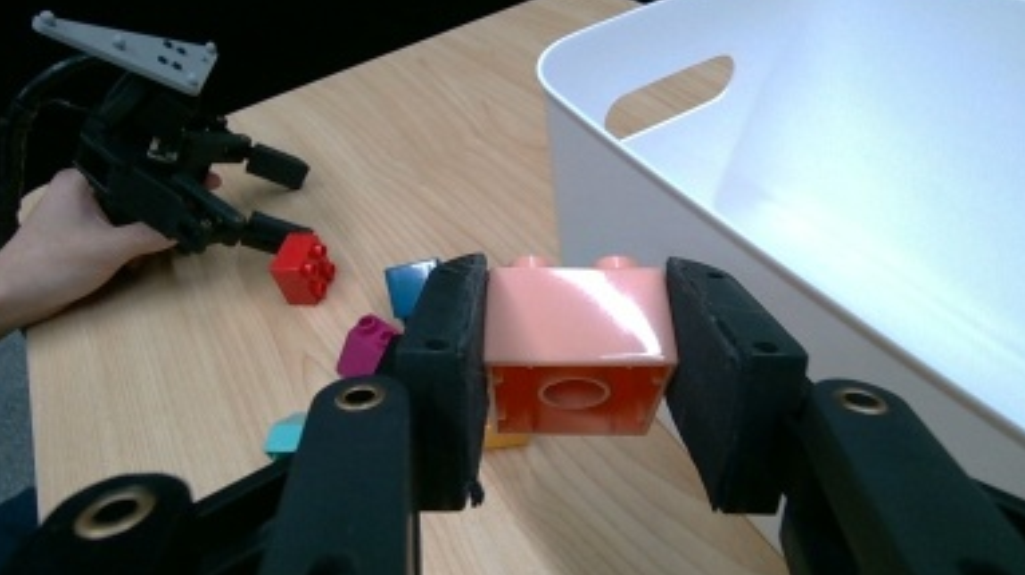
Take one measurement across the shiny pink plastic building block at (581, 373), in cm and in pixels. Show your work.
True span: about 3.4 cm
Endpoints: (578, 269), (583, 435)
Span in pixels = sqrt((583 - 578)^2 + (435 - 269)^2) = 166 px
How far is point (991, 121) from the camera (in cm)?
24.9
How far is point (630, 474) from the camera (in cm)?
26.2
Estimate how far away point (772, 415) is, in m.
0.075
